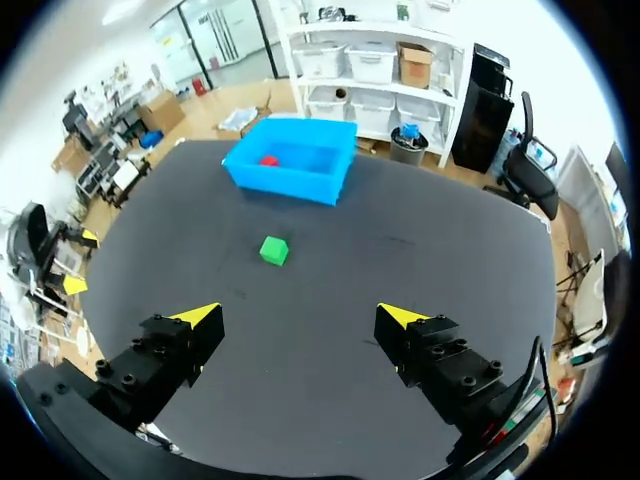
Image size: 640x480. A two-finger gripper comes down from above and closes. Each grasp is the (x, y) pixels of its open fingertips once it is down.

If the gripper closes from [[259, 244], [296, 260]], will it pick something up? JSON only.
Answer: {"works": true}

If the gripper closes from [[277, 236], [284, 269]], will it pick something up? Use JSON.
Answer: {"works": true}

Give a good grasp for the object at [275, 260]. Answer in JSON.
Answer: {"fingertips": [[262, 236], [291, 273]]}

